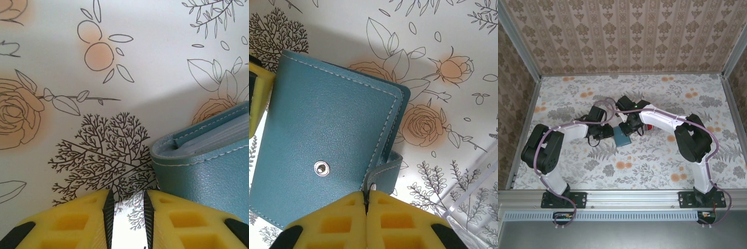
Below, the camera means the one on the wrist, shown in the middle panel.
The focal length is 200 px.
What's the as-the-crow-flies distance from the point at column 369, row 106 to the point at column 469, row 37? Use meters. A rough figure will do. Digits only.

0.08

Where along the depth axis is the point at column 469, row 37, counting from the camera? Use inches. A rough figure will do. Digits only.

5

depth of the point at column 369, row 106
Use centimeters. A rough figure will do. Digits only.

9

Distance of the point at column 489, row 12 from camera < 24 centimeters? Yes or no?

Yes

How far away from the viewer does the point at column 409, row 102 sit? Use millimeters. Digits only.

128

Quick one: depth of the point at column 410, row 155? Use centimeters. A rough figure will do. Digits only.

13

